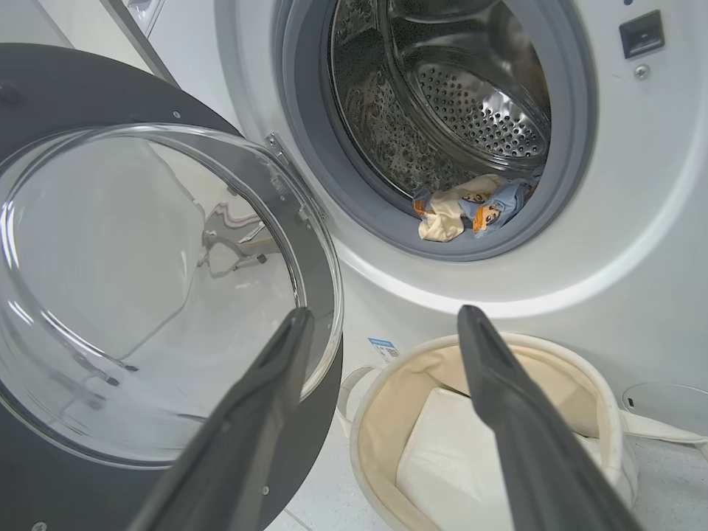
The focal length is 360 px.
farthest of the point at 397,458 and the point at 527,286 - the point at 397,458
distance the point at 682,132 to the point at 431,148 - 19.9 inches
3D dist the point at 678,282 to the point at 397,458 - 15.0 inches
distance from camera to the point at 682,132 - 8.4 inches
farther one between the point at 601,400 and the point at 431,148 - the point at 431,148
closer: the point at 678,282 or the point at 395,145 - the point at 678,282
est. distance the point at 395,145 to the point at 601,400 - 20.6 inches
